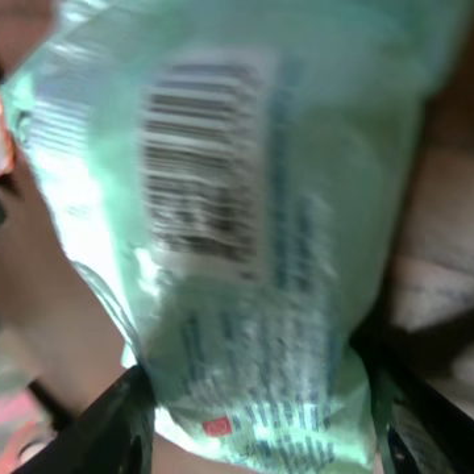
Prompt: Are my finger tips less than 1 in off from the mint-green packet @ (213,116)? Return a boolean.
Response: False

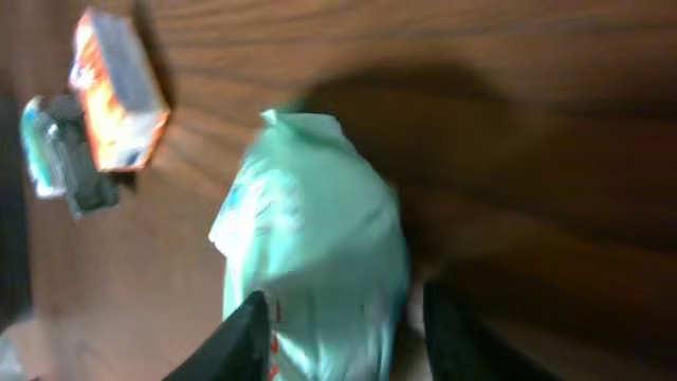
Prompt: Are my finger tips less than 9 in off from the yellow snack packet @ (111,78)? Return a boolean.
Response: True

